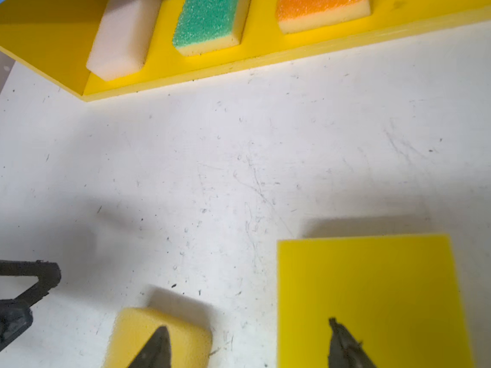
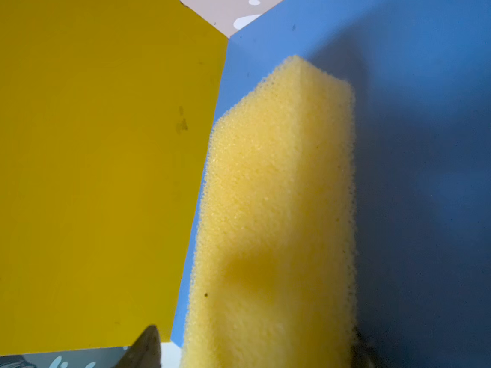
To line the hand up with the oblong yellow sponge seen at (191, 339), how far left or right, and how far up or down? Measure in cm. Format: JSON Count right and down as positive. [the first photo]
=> {"right_cm": -3.5, "down_cm": 8.1}
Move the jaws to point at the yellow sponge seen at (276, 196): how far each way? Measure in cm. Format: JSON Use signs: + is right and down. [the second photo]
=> {"right_cm": 1.0, "down_cm": -3.9}
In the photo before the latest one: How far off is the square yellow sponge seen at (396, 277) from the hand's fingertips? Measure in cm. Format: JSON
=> {"answer_cm": 7.9}
